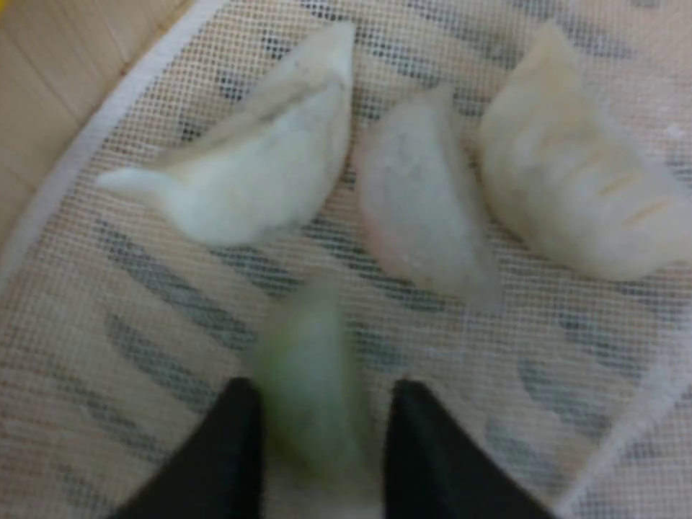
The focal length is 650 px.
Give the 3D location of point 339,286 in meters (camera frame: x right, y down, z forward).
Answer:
(-0.001, 0.005, 0.120)

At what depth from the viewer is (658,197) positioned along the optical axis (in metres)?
0.110

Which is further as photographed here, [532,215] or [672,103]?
[672,103]

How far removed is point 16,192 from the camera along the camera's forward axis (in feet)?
0.367

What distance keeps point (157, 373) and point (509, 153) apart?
0.074m

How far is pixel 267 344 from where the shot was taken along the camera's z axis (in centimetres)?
11.4

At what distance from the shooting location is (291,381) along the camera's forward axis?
111mm

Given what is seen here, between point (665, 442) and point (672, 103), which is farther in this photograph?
point (672, 103)

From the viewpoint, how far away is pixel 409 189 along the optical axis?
11.7cm

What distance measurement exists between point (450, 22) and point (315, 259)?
6.0 centimetres

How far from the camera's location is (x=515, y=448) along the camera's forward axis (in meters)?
0.117

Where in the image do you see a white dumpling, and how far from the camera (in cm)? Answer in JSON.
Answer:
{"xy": [259, 174], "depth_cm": 11.6}

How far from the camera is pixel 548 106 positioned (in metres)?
0.118

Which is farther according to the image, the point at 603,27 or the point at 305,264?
the point at 603,27

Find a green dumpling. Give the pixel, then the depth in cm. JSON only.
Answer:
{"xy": [305, 360], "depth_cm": 11.1}

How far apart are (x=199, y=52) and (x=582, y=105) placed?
75 millimetres

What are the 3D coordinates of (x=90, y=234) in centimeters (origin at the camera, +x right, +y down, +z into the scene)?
(-4.8, -0.5, 12.0)

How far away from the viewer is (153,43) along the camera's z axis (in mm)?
133

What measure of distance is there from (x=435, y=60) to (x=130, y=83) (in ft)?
0.205
